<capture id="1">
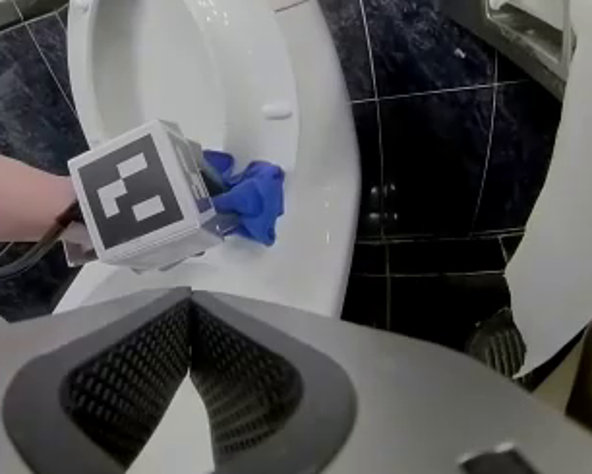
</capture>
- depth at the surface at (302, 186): 16.7 in
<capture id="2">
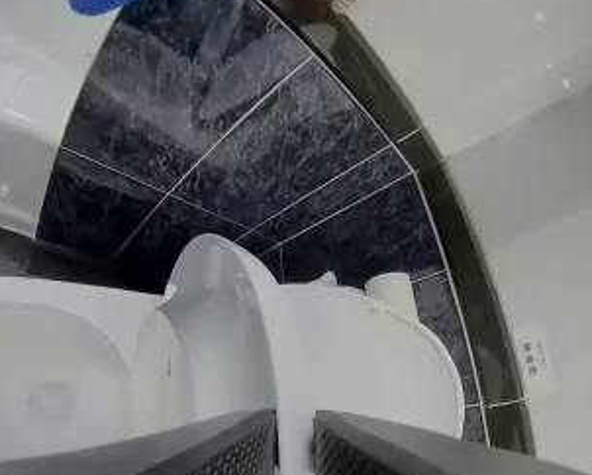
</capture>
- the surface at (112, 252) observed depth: 31.3 in
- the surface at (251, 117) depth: 18.5 in
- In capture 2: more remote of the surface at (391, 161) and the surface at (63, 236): The surface at (63, 236)
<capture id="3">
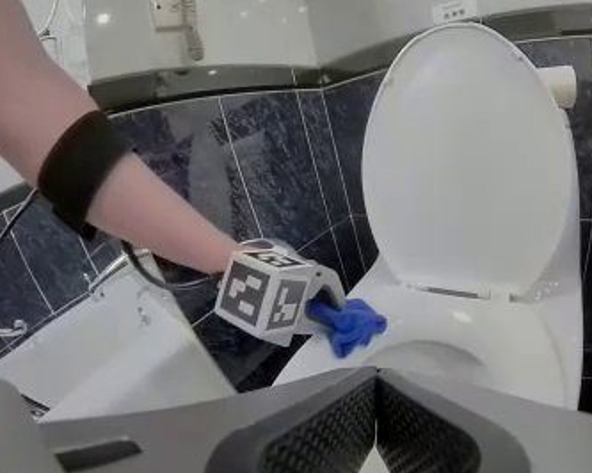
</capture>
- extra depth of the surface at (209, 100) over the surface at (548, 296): 9.3 in
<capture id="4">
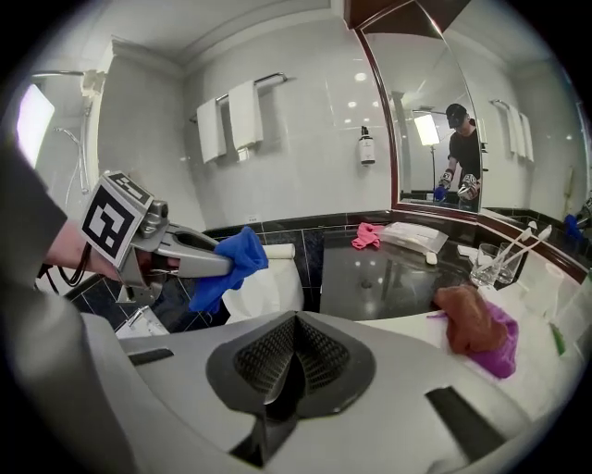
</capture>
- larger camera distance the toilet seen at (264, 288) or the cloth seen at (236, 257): The toilet
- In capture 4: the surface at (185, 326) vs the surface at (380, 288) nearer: The surface at (380, 288)
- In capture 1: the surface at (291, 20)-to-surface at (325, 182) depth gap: 5.6 in
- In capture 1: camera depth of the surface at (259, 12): 9.3 in
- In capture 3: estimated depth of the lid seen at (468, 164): 13.6 in
